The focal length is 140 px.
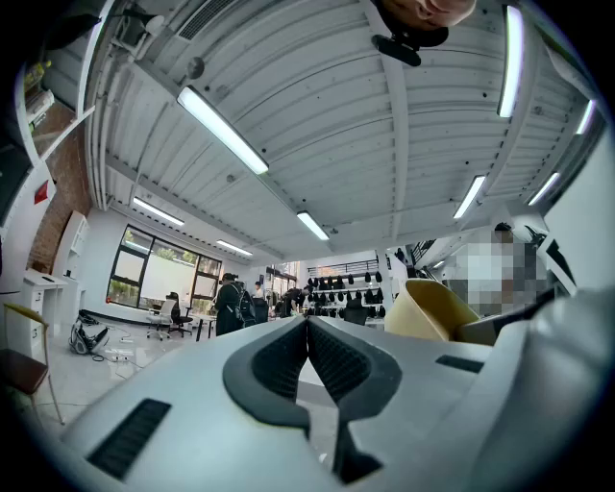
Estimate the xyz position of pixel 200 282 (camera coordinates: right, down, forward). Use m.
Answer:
(-4.055, 1.407, 4.655)

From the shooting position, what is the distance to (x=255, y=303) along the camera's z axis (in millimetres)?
2777

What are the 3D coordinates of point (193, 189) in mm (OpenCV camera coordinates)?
(-2251, -1107, 2321)

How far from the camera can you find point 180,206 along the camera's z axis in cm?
248.8

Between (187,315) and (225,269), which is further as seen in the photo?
(225,269)

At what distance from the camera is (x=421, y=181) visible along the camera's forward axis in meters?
2.127

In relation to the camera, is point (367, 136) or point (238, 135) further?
point (367, 136)

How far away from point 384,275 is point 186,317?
5972mm

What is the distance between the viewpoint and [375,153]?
1772 mm

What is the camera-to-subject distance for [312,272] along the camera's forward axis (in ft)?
21.205

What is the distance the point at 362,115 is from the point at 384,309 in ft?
12.554

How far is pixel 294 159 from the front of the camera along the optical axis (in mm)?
1940

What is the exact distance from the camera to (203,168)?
192.7 centimetres

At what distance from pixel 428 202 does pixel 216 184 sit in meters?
4.344

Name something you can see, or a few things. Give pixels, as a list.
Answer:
- container (430,309)

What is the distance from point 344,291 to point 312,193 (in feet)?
8.686

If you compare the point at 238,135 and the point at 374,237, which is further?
the point at 374,237

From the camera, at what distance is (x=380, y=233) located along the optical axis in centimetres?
408.1
